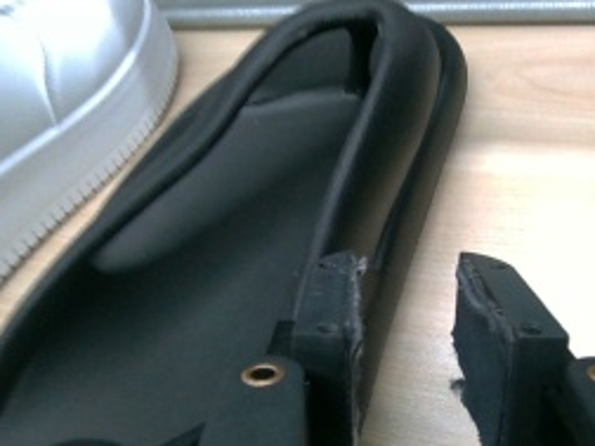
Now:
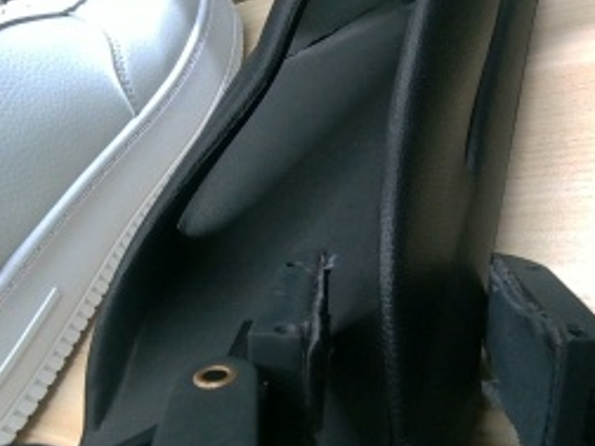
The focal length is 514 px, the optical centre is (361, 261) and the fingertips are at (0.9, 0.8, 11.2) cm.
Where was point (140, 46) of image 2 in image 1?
[74, 58]
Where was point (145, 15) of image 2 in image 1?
[84, 29]
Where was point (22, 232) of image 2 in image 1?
out of view
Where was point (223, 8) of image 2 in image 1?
[162, 37]
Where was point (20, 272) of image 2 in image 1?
out of view
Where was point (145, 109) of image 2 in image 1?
[67, 120]
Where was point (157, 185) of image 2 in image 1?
[55, 202]
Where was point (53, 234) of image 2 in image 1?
out of view
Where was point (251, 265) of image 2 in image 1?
[158, 313]
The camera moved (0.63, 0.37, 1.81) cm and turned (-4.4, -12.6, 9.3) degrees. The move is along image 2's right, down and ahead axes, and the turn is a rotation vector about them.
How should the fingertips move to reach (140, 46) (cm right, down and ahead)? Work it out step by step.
Same point in image 1: (74, 58)
Lens distortion: small
Without the rotation = (74, 58) rotated by (4.4, 12.6, -9.3) degrees = (173, 71)
Disparity in x = 173 - 140 = 33 px
Pixels from centre = 173 - 361 = -188 px
Depth = (focal length · move right - pixels from centre · move ahead) / disparity = (514 · 0.63 - (-188) · 1.81) / 33 = (323.82 - (-340.28)) / 33 = 664.1 / 33 = 20.1 cm
Right of the camera = (x - centre x) · depth / focal length = (140 - 361) · 20.1 / 514 = -8.6 cm
Down from the camera = (y - centre y) · depth / focal length = (46 - 261) · 20.1 / 514 = -8.4 cm
From the fingertips = (right, down, depth) - fingertips = (-8.6, -8.4, 20.1) - (0.9, 0.8, 11.2) = (-9.5, -9.2, 8.9) cm
If I closed now, would that point be between the fingertips? no
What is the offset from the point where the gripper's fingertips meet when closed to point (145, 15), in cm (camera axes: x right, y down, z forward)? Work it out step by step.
Same point in image 1: (84, 29)
Lens distortion: small
Without the rotation = (84, 29) rotated by (4.4, 12.6, -9.3) degrees = (176, 41)
Disparity in x = 176 - 145 = 31 px
Pixels from centre = 176 - 361 = -185 px
Depth = (focal length · move right - pixels from centre · move ahead) / disparity = (514 · 0.63 - (-185) · 1.81) / 31 = (323.82 - (-334.85)) / 31 = 658.67 / 31 = 21.2 cm
Right of the camera ≈ -9.1 cm
Down from the camera ≈ -10.3 cm
From the fingertips = (right, down, depth) - fingertips = (-9.1, -10.3, 21.2) - (0.9, 0.8, 11.2) = (-10.0, -11.1, 10.0) cm
If I closed now, would that point be between the fingertips? no
